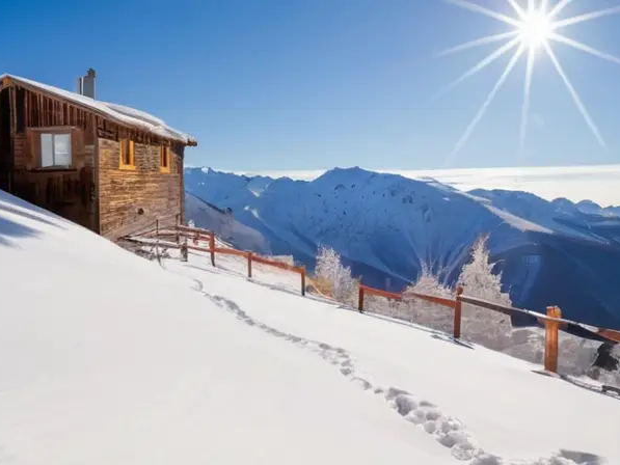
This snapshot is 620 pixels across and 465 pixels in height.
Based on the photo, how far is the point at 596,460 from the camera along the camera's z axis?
3573 millimetres

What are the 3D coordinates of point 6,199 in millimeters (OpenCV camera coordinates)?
(-8434, -905, 12100)

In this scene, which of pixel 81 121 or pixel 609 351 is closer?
pixel 81 121

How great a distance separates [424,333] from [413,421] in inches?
216

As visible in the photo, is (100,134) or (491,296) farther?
(491,296)

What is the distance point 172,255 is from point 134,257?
21.4 ft

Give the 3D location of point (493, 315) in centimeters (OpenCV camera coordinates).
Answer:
(1101, 496, 2665)

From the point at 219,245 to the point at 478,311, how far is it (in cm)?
1716

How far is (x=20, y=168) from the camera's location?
15170 millimetres

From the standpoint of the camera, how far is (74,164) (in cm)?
1488

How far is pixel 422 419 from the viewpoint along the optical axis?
4.00 m

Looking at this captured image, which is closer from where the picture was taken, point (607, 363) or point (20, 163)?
point (20, 163)

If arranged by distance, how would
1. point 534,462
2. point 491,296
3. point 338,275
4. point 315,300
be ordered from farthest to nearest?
1. point 338,275
2. point 491,296
3. point 315,300
4. point 534,462

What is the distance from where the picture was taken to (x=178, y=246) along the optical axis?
50.8 ft

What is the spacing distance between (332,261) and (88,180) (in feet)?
142

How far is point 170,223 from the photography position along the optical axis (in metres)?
21.8

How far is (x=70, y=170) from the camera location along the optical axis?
14.9 meters

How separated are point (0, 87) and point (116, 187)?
4.99m

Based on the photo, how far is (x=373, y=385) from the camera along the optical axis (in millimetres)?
4733

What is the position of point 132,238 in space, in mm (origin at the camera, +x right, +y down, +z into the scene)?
(-6663, 221, 16417)

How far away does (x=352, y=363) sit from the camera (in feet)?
17.9

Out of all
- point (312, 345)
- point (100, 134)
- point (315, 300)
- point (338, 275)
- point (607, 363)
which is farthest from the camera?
point (338, 275)

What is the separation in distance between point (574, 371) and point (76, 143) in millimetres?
19686
